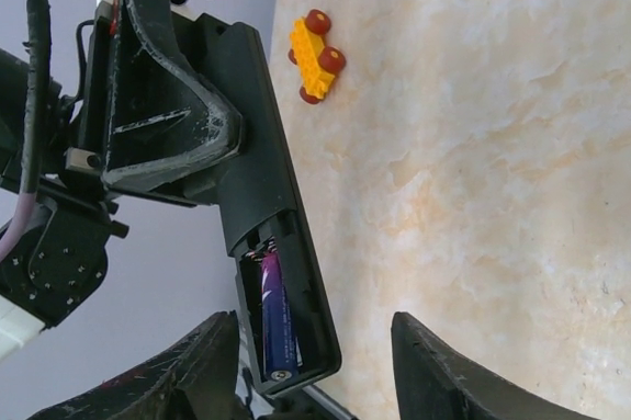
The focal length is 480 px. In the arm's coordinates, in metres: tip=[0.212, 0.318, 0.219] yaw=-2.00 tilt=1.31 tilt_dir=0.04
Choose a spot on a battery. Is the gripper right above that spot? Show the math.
Battery: at (281, 362)
Spot straight below the gripper: (312, 321)
Offset right in the image: about -0.007 m
Offset up in the image: about -0.013 m
Image right, in the arm's axes = (cos(yaw), sin(yaw)) = (cos(-2.00), sin(-2.00)) = (-0.416, -0.909)
Image up, in the arm's axes = (-sin(yaw), cos(yaw)) = (0.909, -0.416)
Move = offset right * image right + offset up * image up = -0.007 * (-0.416, -0.909) + (-0.013) * (0.909, -0.416) = (-0.009, 0.012) m
New position = tip + move = (0.212, 0.318) + (-0.009, 0.012) = (0.203, 0.330) m
Length of the move = sqrt((-0.009)^2 + 0.012^2) = 0.015 m
Lined up (within 0.02 m)? 0.015 < 0.02, so yes
